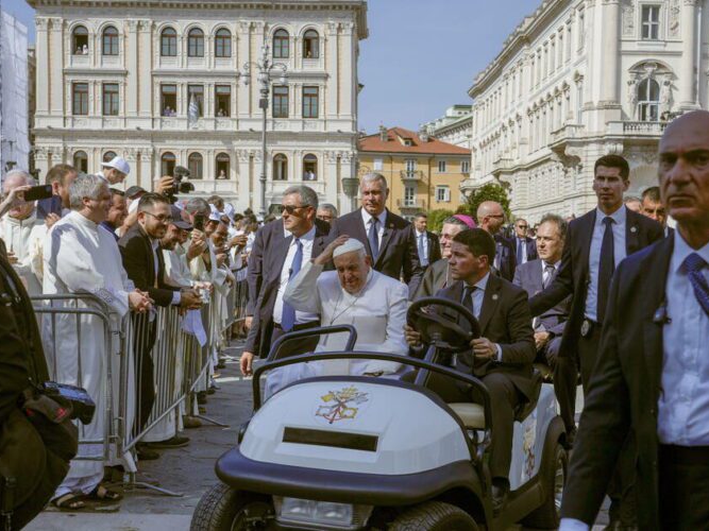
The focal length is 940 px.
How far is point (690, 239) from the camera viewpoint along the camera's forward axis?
2620 mm

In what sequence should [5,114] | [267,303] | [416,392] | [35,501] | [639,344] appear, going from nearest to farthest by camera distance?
1. [639,344]
2. [35,501]
3. [416,392]
4. [267,303]
5. [5,114]

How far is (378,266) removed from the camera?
844 centimetres

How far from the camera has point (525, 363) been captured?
216 inches

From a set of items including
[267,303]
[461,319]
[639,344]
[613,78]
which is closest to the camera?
[639,344]

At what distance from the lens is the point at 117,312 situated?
6221mm

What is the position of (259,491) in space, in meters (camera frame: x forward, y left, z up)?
(3.86, 0.39, -0.93)

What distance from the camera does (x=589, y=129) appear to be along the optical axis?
61675mm

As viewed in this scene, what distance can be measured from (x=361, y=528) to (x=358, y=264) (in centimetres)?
253

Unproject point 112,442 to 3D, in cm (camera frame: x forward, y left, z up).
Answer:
(629, 164, -120)

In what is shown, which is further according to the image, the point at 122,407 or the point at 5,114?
the point at 5,114

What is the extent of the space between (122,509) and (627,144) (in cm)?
5782

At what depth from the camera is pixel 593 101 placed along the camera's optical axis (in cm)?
6112

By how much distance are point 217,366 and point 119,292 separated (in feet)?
24.6

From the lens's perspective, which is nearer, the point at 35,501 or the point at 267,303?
the point at 35,501

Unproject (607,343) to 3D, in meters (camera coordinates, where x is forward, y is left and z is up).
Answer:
(2.78, -0.75, -0.23)

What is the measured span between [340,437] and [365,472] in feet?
0.72

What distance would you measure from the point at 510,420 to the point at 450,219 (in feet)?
17.2

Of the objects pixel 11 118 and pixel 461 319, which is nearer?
pixel 461 319

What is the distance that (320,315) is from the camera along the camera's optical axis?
21.5 feet

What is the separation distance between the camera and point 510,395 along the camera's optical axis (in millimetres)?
5130

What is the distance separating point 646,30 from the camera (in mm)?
60960

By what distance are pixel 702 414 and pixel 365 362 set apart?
2588 millimetres
